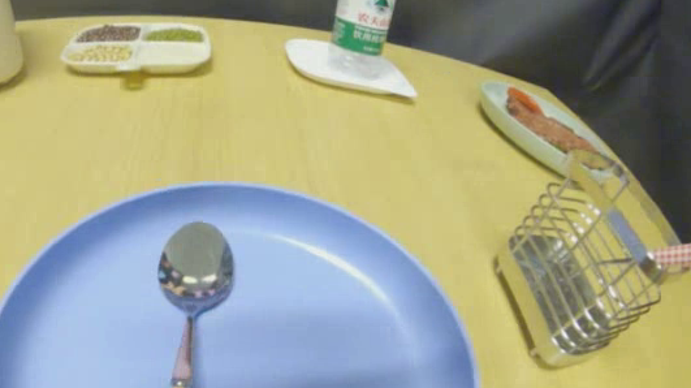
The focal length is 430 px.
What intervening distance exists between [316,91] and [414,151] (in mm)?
124

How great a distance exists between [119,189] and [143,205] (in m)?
0.05

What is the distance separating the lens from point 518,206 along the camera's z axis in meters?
0.37

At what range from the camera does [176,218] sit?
211 mm

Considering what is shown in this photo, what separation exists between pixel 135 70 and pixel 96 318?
0.30 metres

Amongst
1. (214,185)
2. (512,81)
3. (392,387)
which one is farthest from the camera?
(512,81)

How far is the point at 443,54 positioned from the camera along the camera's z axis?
771mm

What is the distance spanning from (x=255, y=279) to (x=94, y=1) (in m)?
0.65

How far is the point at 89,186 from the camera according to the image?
230 millimetres

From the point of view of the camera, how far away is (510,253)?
27.7 cm

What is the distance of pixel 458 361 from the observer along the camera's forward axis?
18.2 centimetres

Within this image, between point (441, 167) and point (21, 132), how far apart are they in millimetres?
350

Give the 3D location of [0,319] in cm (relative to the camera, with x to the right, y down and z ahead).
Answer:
(-12.9, 5.5, 11.7)

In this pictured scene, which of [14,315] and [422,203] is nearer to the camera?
[14,315]

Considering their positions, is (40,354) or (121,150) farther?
(121,150)

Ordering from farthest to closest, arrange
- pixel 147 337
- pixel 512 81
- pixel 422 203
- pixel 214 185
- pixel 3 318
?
pixel 512 81, pixel 422 203, pixel 214 185, pixel 147 337, pixel 3 318

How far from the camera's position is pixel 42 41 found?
1.360 feet

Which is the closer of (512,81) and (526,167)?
(526,167)

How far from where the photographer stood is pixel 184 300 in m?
0.18

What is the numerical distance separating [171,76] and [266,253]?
0.27 meters

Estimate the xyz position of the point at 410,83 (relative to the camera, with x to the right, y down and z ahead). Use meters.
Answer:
(0.093, -0.158, 0.530)

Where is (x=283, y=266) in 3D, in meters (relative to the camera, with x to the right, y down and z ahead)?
(-0.032, 0.043, 0.216)

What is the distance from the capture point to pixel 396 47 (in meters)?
0.66
